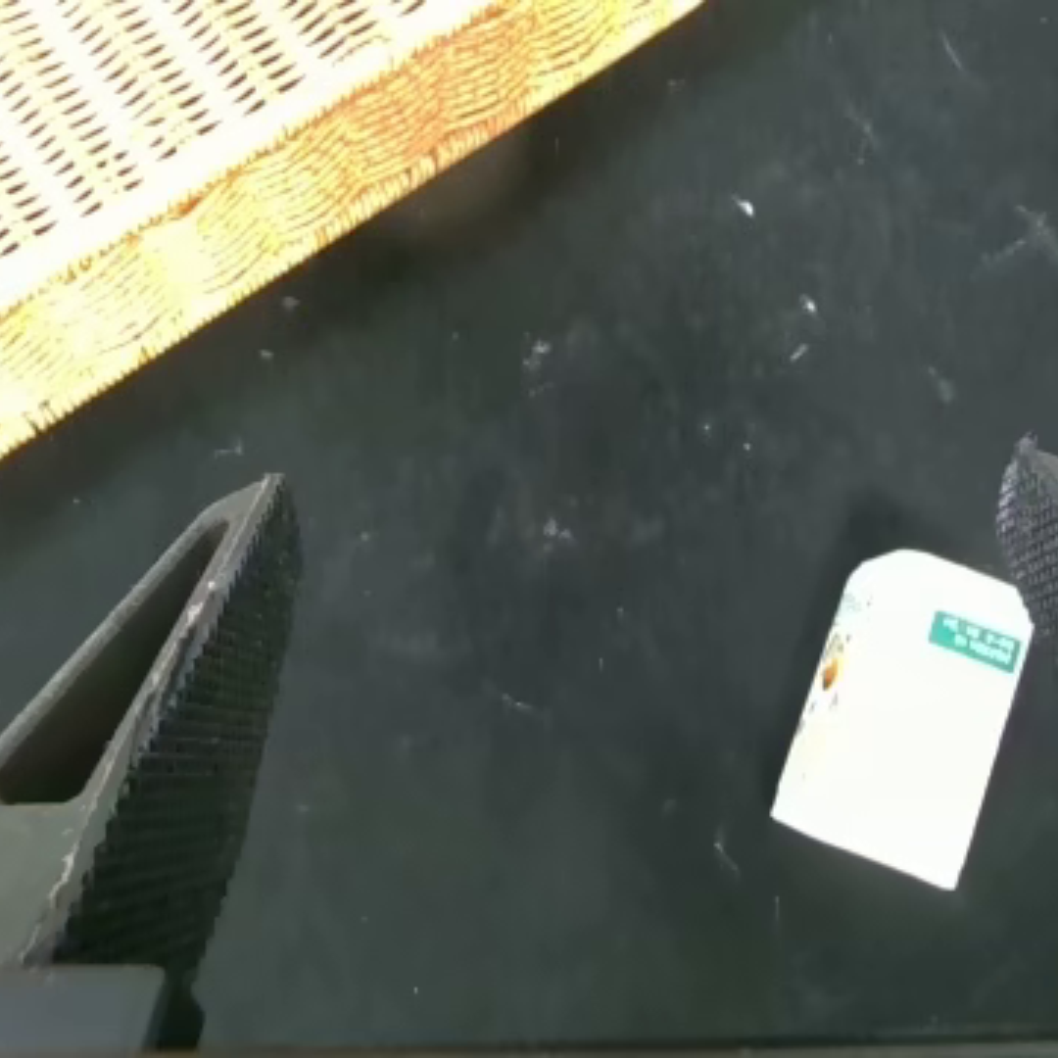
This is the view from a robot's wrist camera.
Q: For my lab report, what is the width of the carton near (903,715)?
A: 2.0 inches
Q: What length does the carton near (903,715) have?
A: 3.1 inches
